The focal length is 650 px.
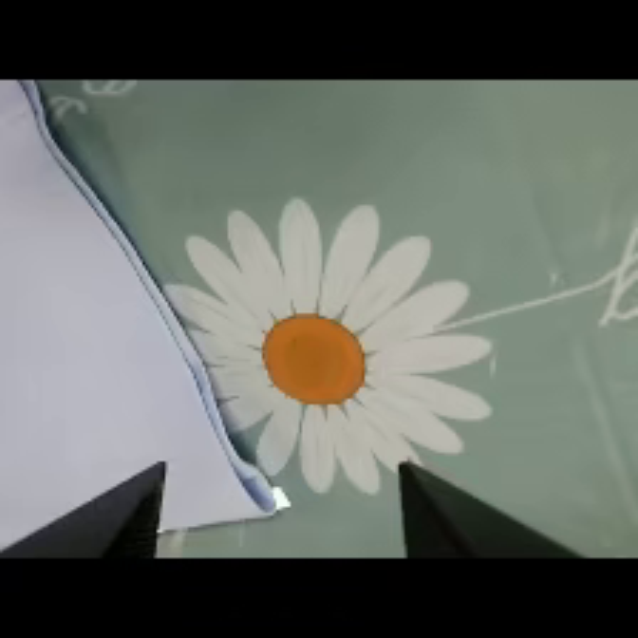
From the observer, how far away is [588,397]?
0.21 meters

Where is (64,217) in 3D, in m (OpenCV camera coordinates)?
(-0.081, -0.052, 0.247)

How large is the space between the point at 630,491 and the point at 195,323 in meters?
0.17

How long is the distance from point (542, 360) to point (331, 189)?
0.289 feet

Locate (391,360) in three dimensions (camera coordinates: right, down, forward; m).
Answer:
(0.040, 0.002, 0.229)

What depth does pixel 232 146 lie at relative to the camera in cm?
21.7

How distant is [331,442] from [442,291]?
7.7 cm

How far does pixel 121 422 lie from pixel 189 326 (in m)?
0.07

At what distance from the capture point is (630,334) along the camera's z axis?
0.20 meters

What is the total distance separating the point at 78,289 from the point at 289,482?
0.385 feet

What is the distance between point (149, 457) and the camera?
29.7cm

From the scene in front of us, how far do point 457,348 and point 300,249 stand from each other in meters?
0.06

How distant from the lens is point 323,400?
246 millimetres

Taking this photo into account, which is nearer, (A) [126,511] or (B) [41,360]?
(A) [126,511]

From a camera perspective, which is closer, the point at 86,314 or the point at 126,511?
the point at 126,511

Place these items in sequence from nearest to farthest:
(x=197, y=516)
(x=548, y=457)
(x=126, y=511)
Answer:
(x=126, y=511)
(x=548, y=457)
(x=197, y=516)

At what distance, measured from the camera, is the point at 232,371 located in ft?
0.84

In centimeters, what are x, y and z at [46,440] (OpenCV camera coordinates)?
(-11.0, 4.1, 31.2)

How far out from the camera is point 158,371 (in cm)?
27.1

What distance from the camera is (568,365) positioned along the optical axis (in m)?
0.21

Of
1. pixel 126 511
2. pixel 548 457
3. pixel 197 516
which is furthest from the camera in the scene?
pixel 197 516

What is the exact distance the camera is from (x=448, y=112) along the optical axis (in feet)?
0.61
